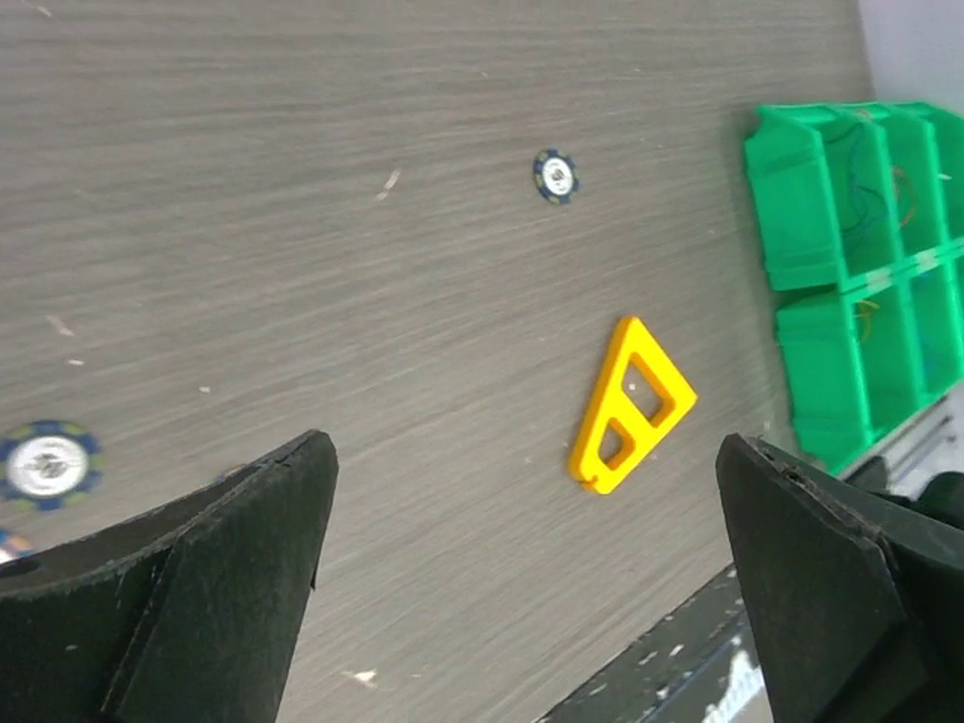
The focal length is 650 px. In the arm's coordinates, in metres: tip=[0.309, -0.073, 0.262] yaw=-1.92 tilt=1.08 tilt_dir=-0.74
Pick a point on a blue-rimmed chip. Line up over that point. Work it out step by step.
Blue-rimmed chip: at (44, 463)
Spot straight below the gripper: (267, 427)
Error right in the image ~ -0.096 m
Error up in the image ~ -0.015 m
Image right, in the arm's axes = (cos(yaw), sin(yaw)) = (cos(-1.92), sin(-1.92)) = (-0.342, -0.940)
Image up, in the arm's axes = (-sin(yaw), cos(yaw)) = (0.940, -0.342)
Move = error right * image right + error up * image up = -0.096 * (-0.342, -0.940) + (-0.015) * (0.940, -0.342) = (0.019, 0.095) m
Target = tip + move = (0.309, -0.073) + (0.019, 0.095) = (0.328, 0.022) m
Length of the move = sqrt(0.019**2 + 0.095**2) = 0.097 m
Already lined up (within 0.02 m)? 0.097 >= 0.02, so no
